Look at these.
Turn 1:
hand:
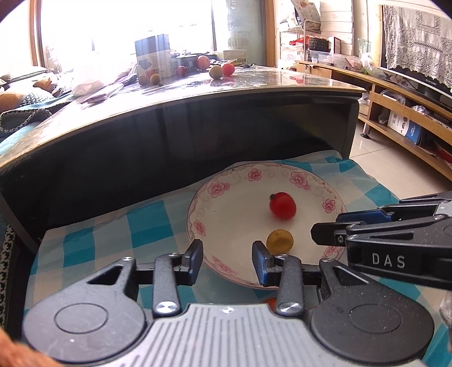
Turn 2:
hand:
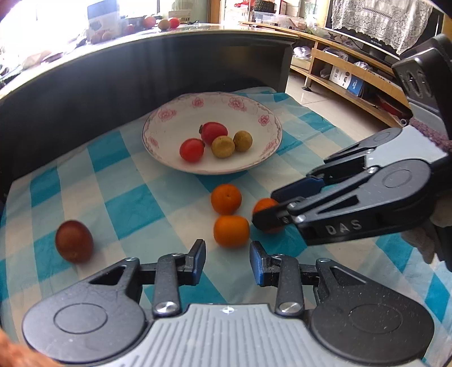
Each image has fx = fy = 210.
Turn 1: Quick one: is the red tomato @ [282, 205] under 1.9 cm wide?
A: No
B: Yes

A

